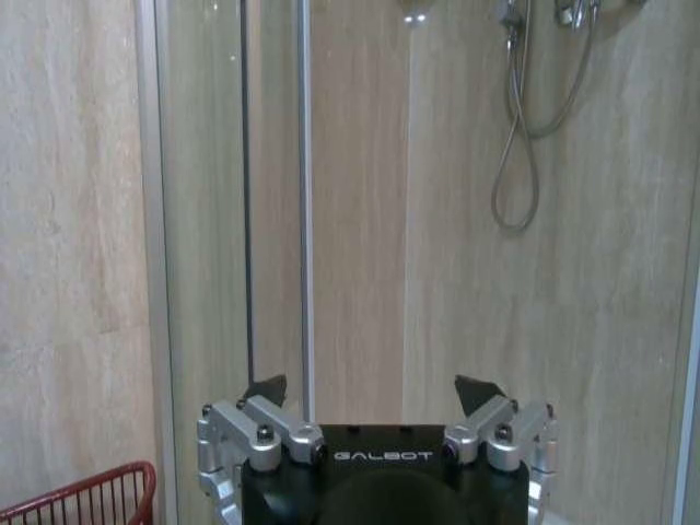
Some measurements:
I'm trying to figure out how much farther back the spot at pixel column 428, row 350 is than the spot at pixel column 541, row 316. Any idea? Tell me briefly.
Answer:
About 11.4 in further away.
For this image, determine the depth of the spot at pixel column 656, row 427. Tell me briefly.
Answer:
Somewhere near 32.1 in.
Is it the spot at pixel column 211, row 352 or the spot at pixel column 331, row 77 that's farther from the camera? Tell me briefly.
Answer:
The spot at pixel column 331, row 77 is more distant.
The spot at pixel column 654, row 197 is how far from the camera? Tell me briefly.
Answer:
I'd say 31.5 in.
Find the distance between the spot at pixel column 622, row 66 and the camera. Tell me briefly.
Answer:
Estimated at 32.9 in.
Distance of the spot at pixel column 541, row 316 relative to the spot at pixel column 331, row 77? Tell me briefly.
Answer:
Approximately 31.2 in.
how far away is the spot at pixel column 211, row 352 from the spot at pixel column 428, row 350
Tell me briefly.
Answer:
I get 31.1 in.
